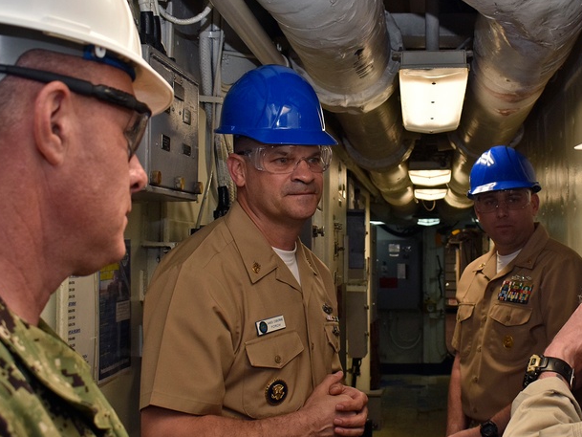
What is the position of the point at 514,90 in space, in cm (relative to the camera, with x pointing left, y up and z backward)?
(-104, 60, -323)

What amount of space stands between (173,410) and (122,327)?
54cm

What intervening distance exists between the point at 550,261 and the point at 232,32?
1.73 meters

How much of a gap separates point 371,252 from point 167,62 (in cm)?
679

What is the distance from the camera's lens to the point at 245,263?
81.0 inches

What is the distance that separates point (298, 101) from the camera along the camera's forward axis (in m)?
2.23

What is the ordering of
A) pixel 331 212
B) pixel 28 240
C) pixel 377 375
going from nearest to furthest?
pixel 28 240, pixel 331 212, pixel 377 375

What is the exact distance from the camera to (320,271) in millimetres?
2465

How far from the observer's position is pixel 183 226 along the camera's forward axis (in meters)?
2.81

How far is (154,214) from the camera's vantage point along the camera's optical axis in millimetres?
2523

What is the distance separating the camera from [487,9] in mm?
2274

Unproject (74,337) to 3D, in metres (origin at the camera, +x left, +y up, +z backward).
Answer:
(0.58, -0.31, -1.91)

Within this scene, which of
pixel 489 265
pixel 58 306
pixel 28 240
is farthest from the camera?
pixel 489 265

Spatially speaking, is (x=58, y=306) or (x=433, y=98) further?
(x=433, y=98)

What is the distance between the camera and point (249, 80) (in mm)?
2290

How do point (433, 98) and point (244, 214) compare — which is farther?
point (433, 98)

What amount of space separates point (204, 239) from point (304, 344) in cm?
43

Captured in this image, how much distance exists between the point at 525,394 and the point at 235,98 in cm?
128

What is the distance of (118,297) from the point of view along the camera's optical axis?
7.34 ft

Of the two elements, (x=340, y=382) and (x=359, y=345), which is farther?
(x=359, y=345)

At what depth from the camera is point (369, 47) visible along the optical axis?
2.84 metres

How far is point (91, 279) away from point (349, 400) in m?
0.79

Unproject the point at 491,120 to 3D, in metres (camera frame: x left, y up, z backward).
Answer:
(-1.15, 0.56, -3.98)
